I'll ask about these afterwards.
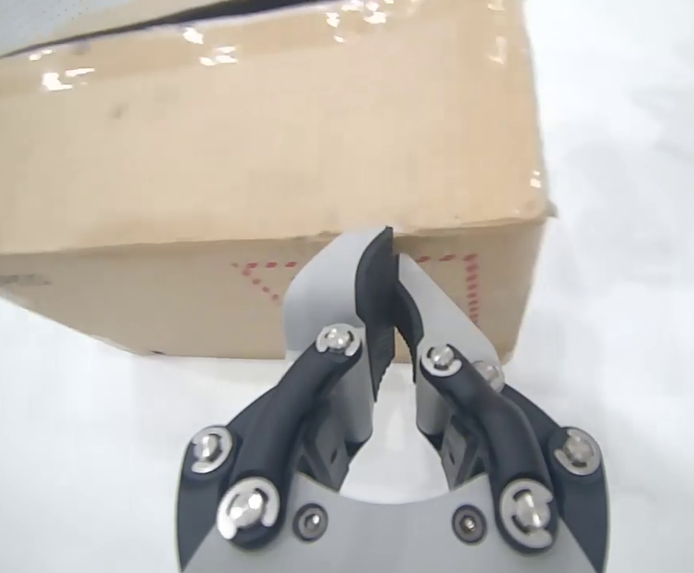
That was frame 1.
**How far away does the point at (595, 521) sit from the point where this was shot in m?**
approx. 0.060 m

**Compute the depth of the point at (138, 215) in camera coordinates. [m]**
approx. 0.152 m

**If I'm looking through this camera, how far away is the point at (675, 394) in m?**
approx. 0.198 m

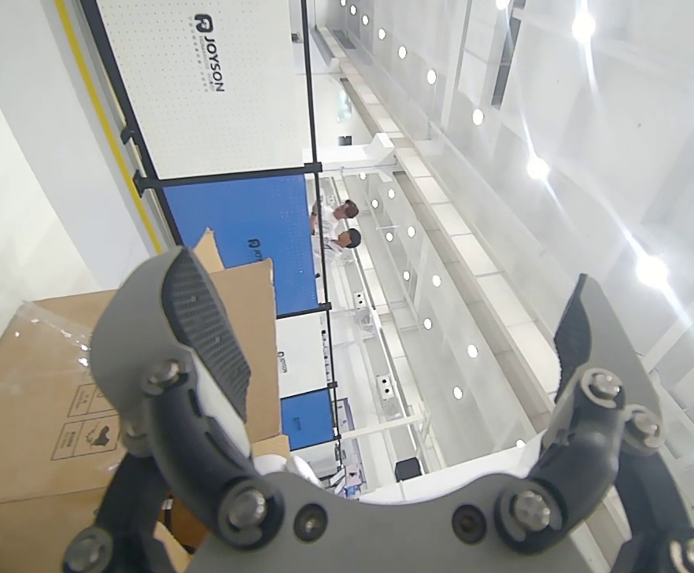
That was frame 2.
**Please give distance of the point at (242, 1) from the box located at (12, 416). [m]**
approx. 2.287 m

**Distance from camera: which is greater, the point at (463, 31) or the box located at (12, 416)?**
the point at (463, 31)

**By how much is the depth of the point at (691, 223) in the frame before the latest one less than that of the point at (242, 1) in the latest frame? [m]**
1.677 m

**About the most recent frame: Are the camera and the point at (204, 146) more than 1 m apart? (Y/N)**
Y

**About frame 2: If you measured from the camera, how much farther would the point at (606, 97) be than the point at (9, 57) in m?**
approx. 1.493 m

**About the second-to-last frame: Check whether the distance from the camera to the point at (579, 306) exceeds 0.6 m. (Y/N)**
N

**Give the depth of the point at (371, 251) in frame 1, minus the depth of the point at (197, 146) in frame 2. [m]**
-2.318 m

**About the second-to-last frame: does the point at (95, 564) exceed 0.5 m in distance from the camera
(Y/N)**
N

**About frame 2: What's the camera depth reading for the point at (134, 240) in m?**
approx. 2.396 m

